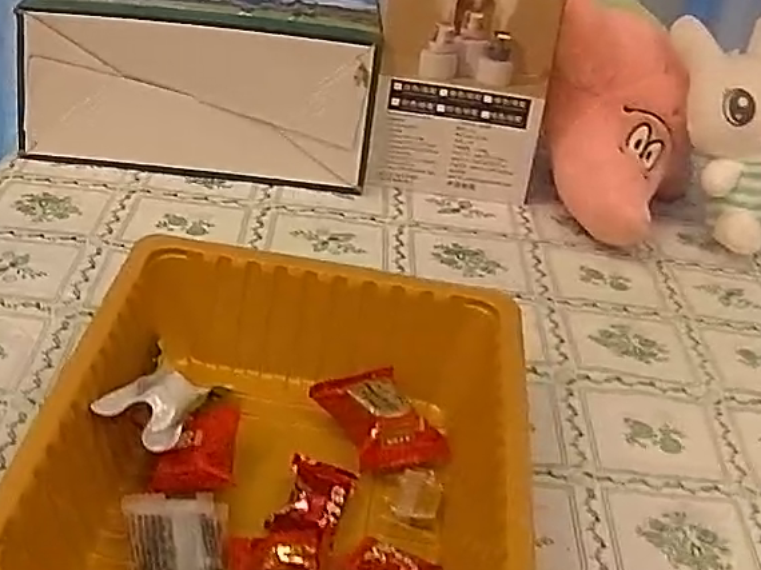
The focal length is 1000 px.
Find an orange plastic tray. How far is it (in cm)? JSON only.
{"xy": [262, 326], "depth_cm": 56.2}
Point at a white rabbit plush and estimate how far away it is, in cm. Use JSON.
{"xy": [744, 98], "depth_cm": 69.9}
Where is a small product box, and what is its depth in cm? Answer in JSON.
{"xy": [469, 19], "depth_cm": 70.7}
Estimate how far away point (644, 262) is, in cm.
72.2
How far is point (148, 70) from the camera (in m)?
0.73
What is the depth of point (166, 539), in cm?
43.1
